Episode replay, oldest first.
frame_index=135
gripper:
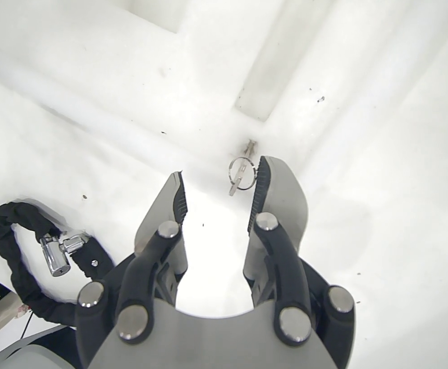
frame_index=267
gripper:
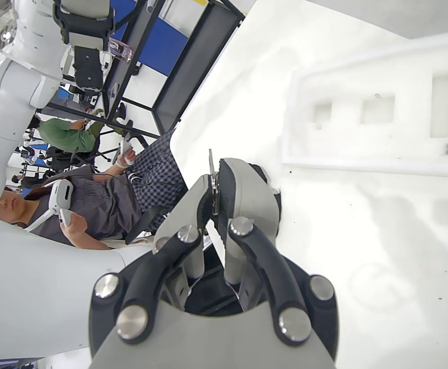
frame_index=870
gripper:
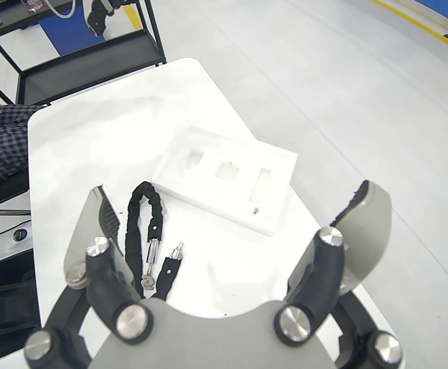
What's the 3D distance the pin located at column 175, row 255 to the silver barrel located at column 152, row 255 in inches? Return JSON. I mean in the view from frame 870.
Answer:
{"answer_in": 1.9}
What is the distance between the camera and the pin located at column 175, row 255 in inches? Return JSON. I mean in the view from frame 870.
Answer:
{"answer_in": 17.8}
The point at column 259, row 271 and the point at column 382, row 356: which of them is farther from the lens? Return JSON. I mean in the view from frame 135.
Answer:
{"answer": "point at column 382, row 356"}
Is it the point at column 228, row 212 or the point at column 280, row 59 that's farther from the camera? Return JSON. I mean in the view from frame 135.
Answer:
{"answer": "point at column 228, row 212"}
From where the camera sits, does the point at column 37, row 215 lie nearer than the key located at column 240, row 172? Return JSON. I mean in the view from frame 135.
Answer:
{"answer": false}
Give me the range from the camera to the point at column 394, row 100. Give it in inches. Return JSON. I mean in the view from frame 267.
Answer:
{"answer_in": 12.6}
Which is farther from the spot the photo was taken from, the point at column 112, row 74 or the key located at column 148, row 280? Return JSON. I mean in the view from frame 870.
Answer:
{"answer": "point at column 112, row 74"}
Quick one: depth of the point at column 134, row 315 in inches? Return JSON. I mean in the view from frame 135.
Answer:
{"answer_in": 2.3}
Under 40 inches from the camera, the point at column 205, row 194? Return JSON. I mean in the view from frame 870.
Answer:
{"answer": true}
